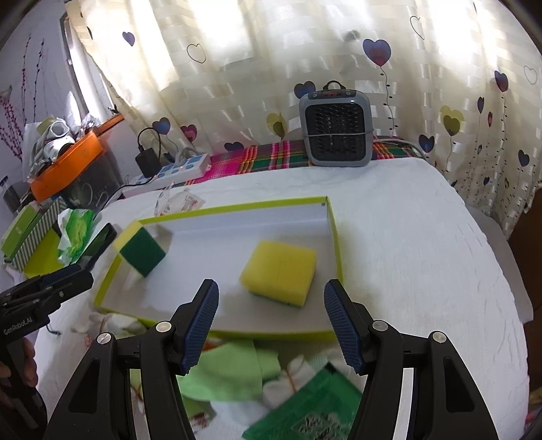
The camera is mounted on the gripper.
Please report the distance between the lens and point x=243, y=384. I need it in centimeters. 10.8 cm
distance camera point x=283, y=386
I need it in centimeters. 11.0 cm
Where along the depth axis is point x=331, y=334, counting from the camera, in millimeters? 134 mm
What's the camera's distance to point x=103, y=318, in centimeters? 16.3 cm
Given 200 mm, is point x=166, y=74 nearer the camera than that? no
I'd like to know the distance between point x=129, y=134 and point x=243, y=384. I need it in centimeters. 65.4 cm
